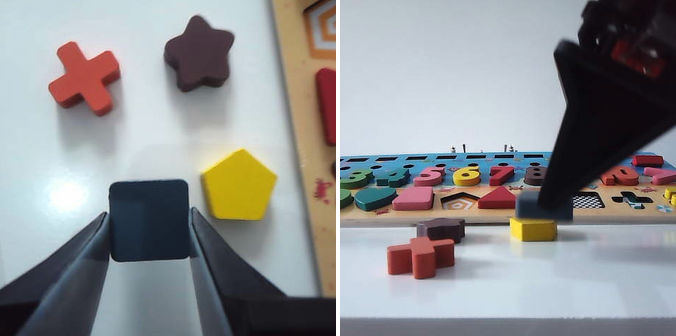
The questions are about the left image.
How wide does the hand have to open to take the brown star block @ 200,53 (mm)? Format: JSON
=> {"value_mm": 30}
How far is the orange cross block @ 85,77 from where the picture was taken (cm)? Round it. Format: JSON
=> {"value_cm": 15}
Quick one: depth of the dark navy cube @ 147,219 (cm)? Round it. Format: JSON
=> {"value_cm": 13}
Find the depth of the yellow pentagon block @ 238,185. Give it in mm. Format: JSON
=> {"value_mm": 158}
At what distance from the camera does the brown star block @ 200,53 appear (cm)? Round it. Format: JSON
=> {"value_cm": 16}
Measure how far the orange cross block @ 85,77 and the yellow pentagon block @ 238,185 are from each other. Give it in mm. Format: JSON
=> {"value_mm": 87}
